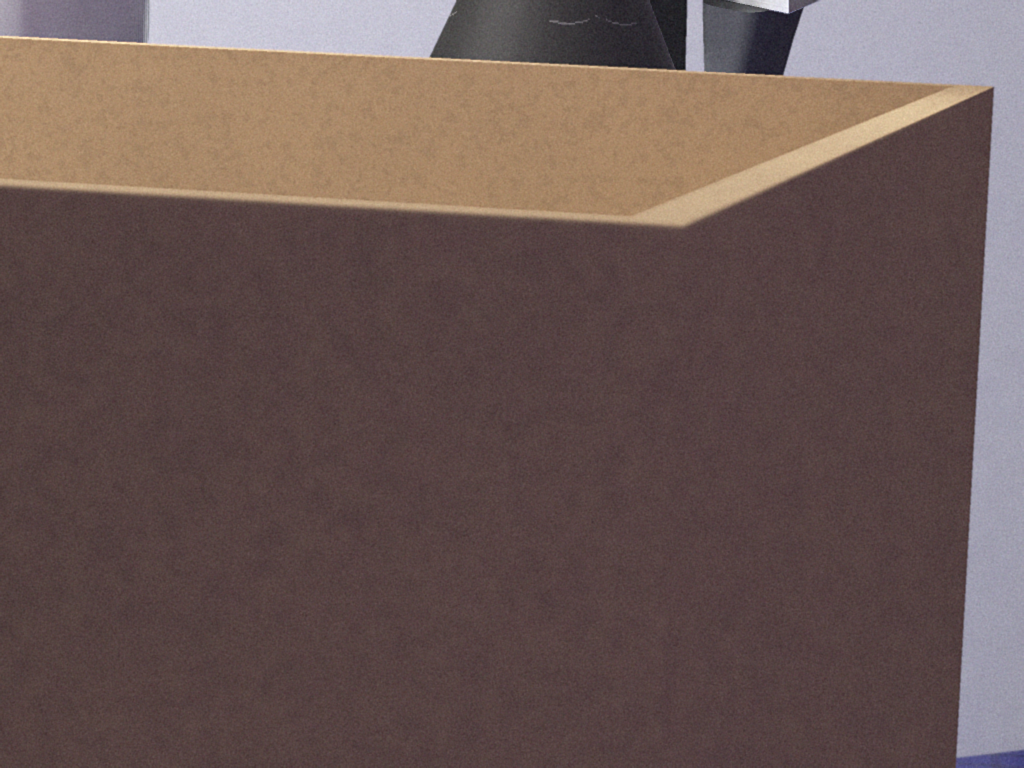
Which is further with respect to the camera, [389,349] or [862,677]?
[862,677]

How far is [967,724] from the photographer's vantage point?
441.4 centimetres

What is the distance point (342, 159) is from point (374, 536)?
0.31 metres

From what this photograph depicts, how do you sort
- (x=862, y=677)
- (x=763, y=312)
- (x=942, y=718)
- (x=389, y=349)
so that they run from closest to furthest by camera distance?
(x=389, y=349)
(x=763, y=312)
(x=862, y=677)
(x=942, y=718)

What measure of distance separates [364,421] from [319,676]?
0.03m

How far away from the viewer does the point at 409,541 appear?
384 mm

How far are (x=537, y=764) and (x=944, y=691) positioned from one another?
0.28 metres

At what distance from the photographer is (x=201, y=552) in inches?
15.33

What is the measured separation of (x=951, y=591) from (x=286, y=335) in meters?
0.29

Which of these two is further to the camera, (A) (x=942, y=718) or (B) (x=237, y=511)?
(A) (x=942, y=718)

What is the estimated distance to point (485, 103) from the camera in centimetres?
67.8

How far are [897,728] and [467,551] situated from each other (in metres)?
0.22

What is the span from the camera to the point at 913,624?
597mm

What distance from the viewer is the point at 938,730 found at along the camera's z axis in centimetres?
64.6

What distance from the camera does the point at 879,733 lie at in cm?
56.3

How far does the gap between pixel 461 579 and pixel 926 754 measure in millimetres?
261

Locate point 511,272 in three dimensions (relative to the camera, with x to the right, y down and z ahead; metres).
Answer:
(0.000, -0.011, 0.378)

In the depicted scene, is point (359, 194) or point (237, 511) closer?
point (237, 511)

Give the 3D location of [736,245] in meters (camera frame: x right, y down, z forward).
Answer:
(0.024, -0.015, 0.406)

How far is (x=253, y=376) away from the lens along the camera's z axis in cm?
38.6

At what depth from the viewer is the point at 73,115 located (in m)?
0.70

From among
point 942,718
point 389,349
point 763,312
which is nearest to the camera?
point 389,349

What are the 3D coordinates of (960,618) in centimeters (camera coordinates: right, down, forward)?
(8.0, 4.2, 66.9)
